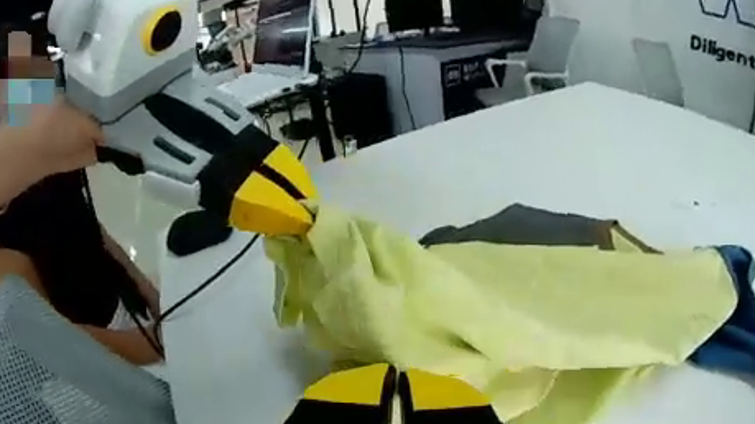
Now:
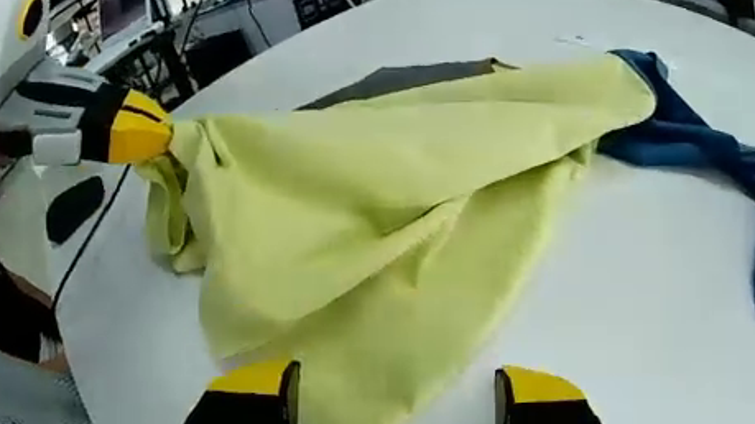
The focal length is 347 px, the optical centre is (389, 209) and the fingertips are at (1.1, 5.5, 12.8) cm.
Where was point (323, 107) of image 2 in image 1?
[458, 241]
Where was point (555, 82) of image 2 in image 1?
[660, 276]
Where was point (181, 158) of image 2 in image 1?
[320, 254]
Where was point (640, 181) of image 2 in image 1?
[697, 380]
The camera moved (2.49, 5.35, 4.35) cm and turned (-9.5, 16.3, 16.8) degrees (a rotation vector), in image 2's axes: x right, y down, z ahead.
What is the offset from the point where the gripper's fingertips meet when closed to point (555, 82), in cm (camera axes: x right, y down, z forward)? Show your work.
Same point in image 1: (660, 276)
Lens distortion: too large to triangulate
Depth ≈ 23.1 cm
Right of the camera ≈ 12.7 cm
Down from the camera ≈ -9.7 cm
From the fingertips = (right, down, depth) − fingertips = (12.7, -9.7, 23.1) − (1.1, 5.5, 12.8) = (11.6, -15.2, 10.3) cm
Is that point where the fingertips would close? no
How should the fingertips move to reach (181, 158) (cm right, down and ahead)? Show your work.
Same point in image 1: (320, 254)
Lens distortion: too large to triangulate
Depth ≈ 17.8 cm
Right of the camera ≈ -12.3 cm
Down from the camera ≈ -3.1 cm
From the fingertips = (right, down, depth) − fingertips = (-12.3, -3.1, 17.8) − (1.1, 5.5, 12.8) = (-13.4, -8.6, 5.0) cm
Is that point where the fingertips would close? no
